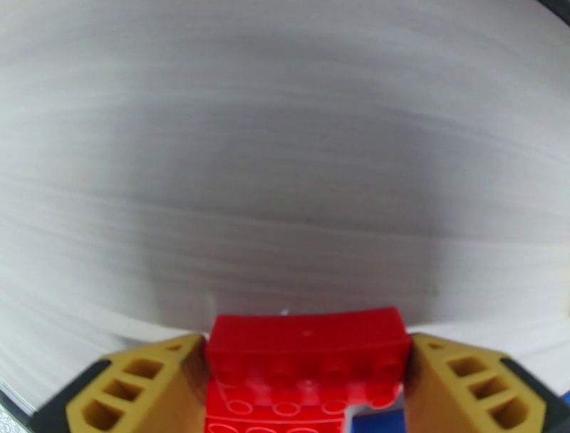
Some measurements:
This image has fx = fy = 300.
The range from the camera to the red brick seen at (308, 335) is 8.4 cm.
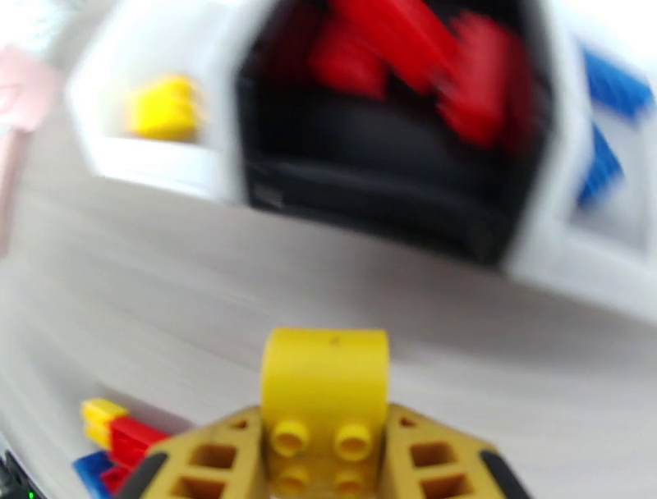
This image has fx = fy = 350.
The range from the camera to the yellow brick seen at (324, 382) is 7.5 cm.
